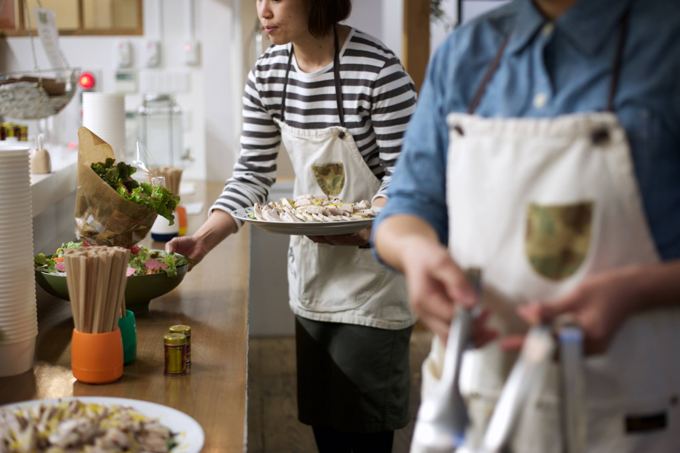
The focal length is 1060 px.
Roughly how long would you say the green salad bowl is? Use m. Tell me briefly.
Probably 0.3 meters.

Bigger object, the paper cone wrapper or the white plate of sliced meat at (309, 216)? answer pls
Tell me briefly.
Probably the white plate of sliced meat.

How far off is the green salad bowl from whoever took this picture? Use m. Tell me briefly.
Roughly 2.2 meters from the viewpoint.

